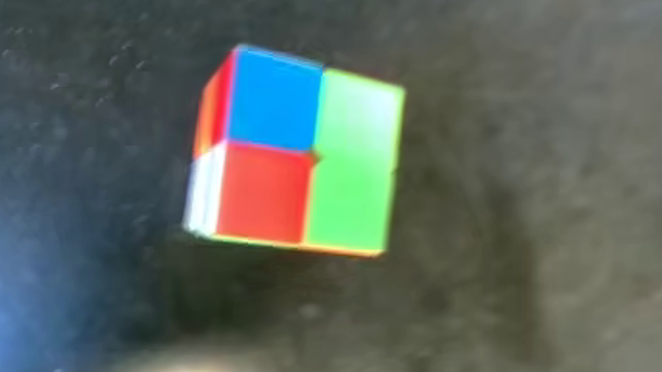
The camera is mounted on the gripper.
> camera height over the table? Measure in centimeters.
Roughly 17.9 centimeters
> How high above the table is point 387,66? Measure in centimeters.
Roughly 0.0 centimeters
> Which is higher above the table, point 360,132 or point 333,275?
Point 360,132
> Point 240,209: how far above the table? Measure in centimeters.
Roughly 5.0 centimeters
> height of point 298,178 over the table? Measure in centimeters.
Roughly 5.0 centimeters
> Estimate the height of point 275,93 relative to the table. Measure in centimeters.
Roughly 5.0 centimeters
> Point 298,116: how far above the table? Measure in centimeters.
Roughly 5.0 centimeters
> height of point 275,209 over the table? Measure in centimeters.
Roughly 5.0 centimeters
